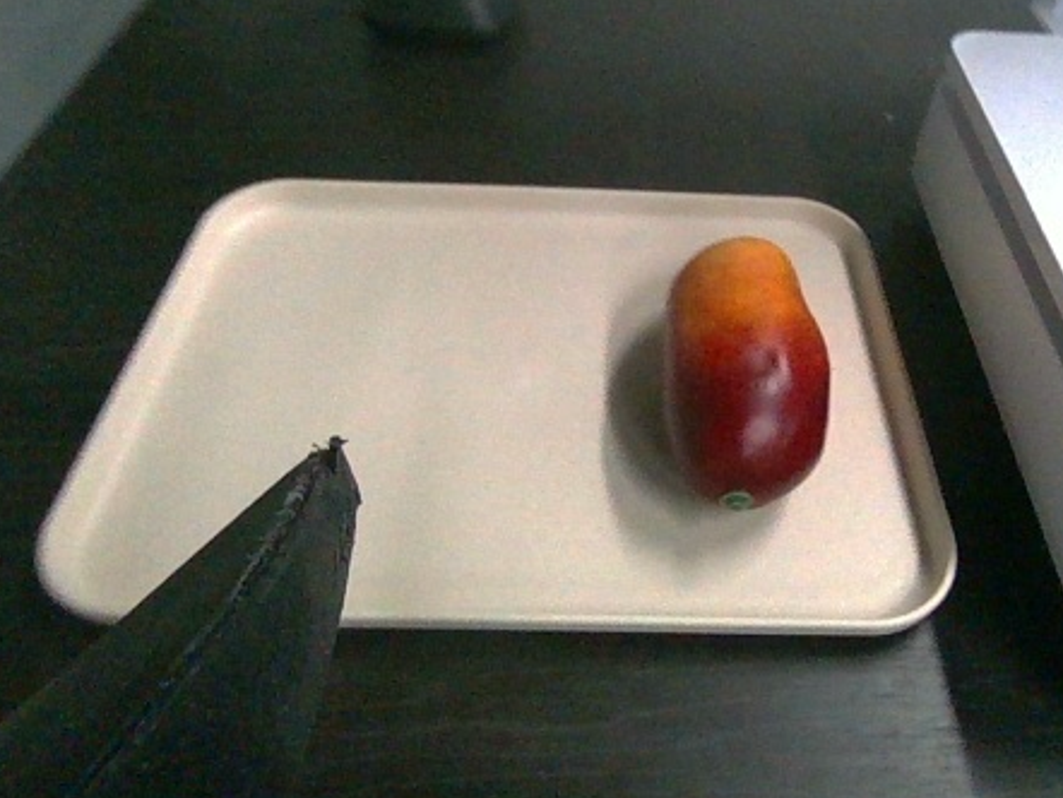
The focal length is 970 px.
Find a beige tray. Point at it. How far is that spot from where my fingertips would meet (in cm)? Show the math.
Where the fingertips would meet: at (747, 488), depth ≈ 10.0 cm
Beige tray: at (352, 397), depth ≈ 37.1 cm
Ahead = object depth - fingertip depth = 37.1 - 10.0 = 27.1 cm
Right of the fingertips ≈ -12.9 cm
Down from the fingertips ≈ 2.7 cm
Straight-line distance = sqrt(ahead^2 + right^2 + down^2) = sqrt(27.1^2 + (-12.9)^2 + 2.7^2) = 30.1 cm
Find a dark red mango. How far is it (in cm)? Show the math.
Location: (746, 371)
Edge pixels: (667, 371), (830, 371)
Span in the image = 830 - 667 = 163 px
Actual span ≈ 5.6 cm
Depth = focal length * actual span / span in the image = 970 * 5.6 / 163 = 33.3 cm
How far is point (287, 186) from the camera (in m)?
0.451
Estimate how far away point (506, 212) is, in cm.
46.0
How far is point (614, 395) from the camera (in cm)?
37.8
